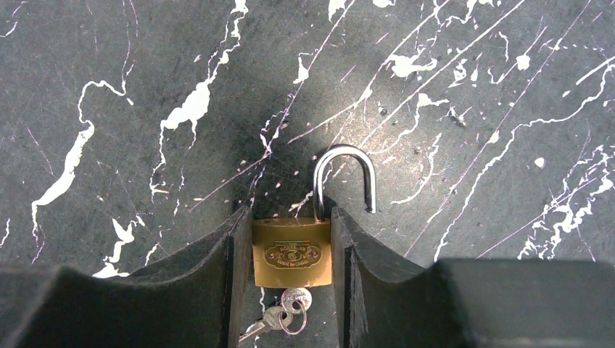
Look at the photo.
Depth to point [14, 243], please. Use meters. Maybe 0.152 m.
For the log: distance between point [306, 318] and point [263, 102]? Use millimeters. Approximately 111 mm.
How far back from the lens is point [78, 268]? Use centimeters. Approximately 15.5 cm.
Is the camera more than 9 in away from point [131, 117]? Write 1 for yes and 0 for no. 0
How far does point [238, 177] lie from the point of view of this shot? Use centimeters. Roughly 15.0 cm.
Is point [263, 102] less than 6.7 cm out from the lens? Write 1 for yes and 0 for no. 0
